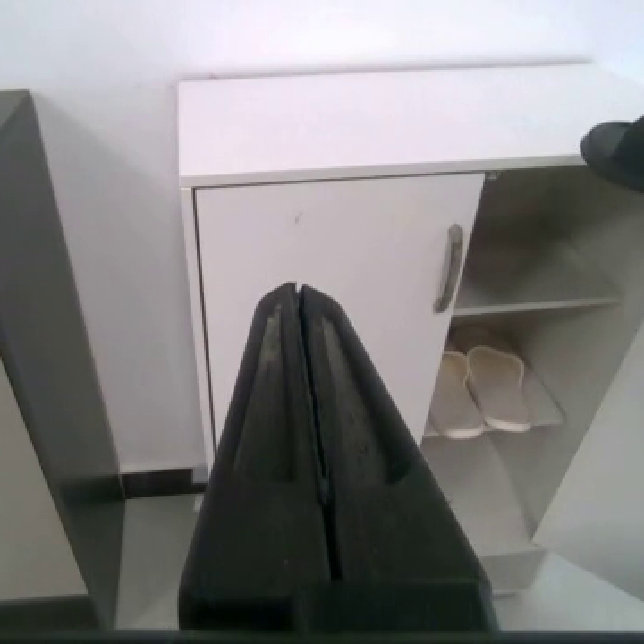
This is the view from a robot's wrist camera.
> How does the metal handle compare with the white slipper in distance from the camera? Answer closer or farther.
Closer.
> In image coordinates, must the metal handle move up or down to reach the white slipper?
Down.
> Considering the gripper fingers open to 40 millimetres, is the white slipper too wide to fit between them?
Yes.
